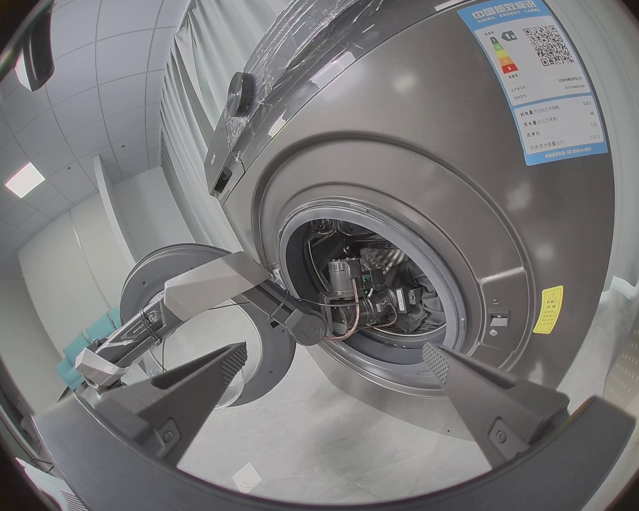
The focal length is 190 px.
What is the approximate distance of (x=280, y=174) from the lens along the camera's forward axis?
234 mm

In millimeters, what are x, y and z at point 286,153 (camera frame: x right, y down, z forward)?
(-39, -118, 201)

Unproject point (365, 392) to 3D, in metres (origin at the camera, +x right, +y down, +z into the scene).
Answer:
(0.124, 0.388, 0.452)

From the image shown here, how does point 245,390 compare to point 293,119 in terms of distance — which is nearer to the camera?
point 293,119

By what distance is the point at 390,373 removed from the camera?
1.041ft

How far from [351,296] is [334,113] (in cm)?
24.5

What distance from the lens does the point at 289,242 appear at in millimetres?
303

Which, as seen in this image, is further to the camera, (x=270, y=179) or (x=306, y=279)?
(x=306, y=279)

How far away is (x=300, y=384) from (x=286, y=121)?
0.882 m

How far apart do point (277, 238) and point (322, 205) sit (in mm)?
138

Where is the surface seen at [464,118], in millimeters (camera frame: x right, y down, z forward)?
(90, -86, 81)

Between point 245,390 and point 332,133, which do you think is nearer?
point 332,133

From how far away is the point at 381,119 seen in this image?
4.60 inches

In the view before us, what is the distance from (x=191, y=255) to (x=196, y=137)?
1.600 meters

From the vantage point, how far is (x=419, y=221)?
0.491ft

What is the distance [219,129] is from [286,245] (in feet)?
0.794

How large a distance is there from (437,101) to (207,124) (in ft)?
5.552

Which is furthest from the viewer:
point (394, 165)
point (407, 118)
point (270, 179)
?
point (270, 179)

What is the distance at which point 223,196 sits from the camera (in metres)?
0.390

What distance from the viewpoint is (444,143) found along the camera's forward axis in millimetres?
99

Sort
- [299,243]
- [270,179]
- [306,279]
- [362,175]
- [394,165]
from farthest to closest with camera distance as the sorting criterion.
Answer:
1. [306,279]
2. [299,243]
3. [270,179]
4. [362,175]
5. [394,165]

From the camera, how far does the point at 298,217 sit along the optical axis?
24.9cm

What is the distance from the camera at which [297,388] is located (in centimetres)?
70.0
